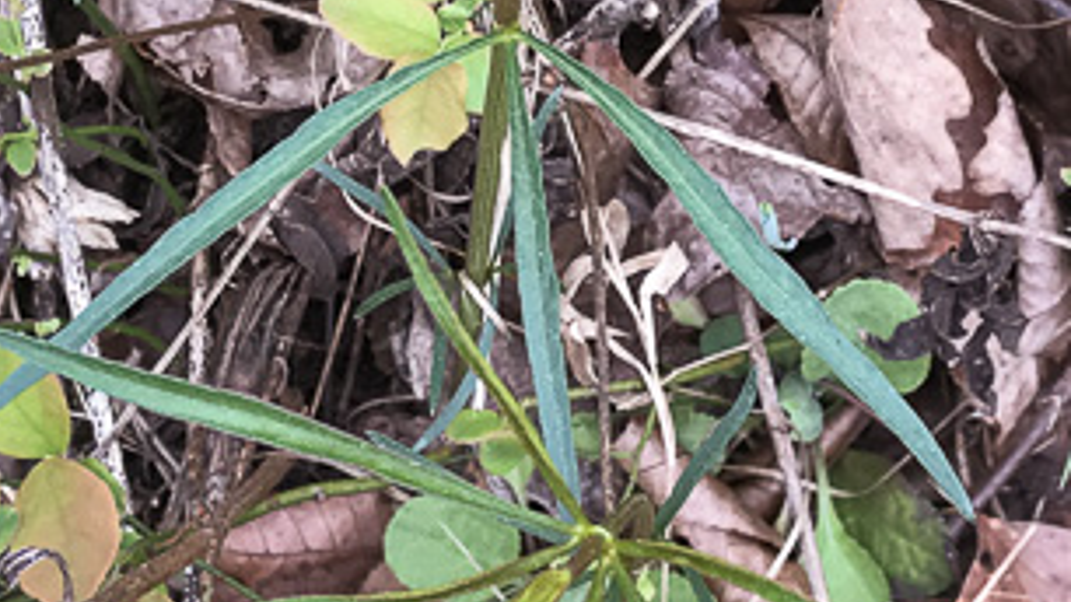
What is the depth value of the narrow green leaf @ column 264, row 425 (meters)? I'd say 0.267 meters.
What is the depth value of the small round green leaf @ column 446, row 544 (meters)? I'd say 0.345 meters.
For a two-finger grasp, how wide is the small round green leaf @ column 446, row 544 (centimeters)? Around 1.5 centimeters across.
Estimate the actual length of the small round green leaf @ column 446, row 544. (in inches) That's around 0.9 inches.
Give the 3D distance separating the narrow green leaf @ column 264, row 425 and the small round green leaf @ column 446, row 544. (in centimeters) Roughly 8.5 centimeters in a straight line.
